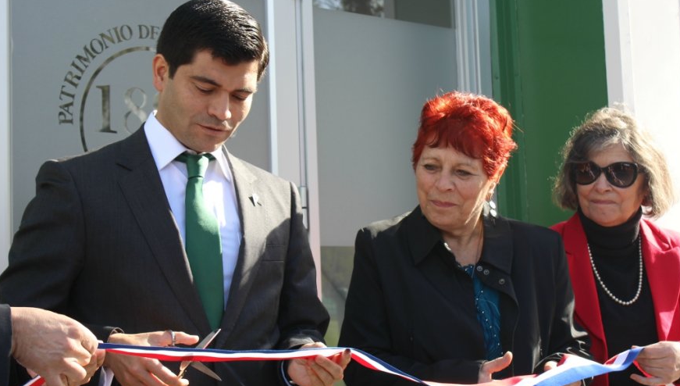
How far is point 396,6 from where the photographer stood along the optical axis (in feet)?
18.4

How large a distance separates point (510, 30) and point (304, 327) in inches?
124

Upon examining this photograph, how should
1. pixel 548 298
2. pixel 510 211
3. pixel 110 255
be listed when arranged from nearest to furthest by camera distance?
pixel 110 255 → pixel 548 298 → pixel 510 211

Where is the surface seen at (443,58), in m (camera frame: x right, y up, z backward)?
(0.65, 0.85, -5.81)

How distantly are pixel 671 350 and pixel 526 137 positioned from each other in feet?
7.91

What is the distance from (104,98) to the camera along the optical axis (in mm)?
4283

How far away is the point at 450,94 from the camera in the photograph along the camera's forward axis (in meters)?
3.63

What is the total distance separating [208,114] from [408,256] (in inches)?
37.7

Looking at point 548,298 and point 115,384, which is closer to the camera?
point 115,384

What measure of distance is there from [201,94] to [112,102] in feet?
4.59

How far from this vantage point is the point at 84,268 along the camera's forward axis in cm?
283

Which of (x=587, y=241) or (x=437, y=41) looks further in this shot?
(x=437, y=41)

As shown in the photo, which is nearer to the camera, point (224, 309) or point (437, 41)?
point (224, 309)

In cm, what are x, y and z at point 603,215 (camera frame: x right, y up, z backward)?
(114, -10, -399)

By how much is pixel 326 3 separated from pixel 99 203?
8.95 ft

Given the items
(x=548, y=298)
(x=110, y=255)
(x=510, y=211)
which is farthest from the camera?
(x=510, y=211)

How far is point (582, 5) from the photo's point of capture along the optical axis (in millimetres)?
5608

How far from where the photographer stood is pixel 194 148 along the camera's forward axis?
3.08 m

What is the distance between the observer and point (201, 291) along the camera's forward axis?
2928 mm

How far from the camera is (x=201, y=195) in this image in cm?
303

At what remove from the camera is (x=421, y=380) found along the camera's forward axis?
316 cm

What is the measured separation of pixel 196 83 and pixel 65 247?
690 millimetres

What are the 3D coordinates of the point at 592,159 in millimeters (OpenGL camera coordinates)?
(1118, 151, -4089)
